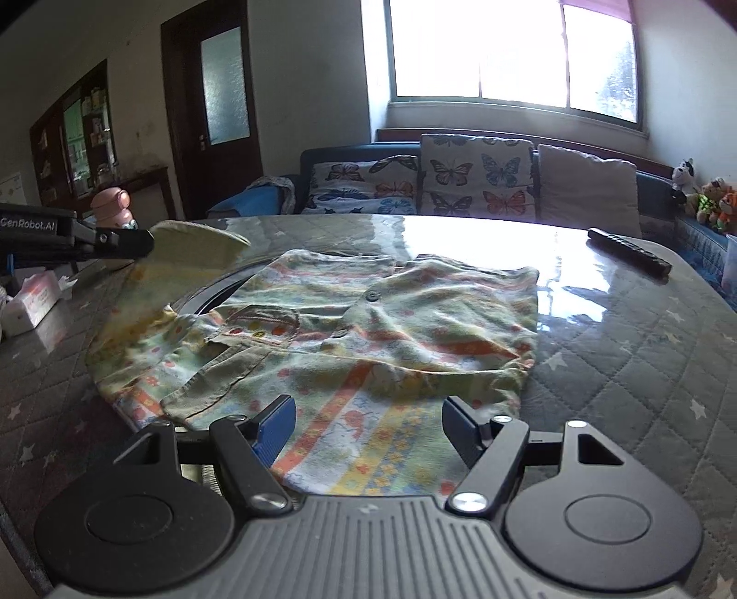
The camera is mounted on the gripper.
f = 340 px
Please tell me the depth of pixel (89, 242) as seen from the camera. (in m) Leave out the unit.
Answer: 0.134
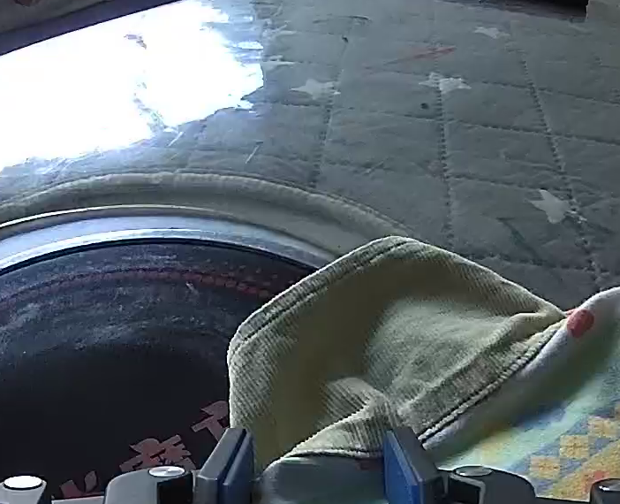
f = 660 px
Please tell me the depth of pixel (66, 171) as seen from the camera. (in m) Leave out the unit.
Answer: 0.283
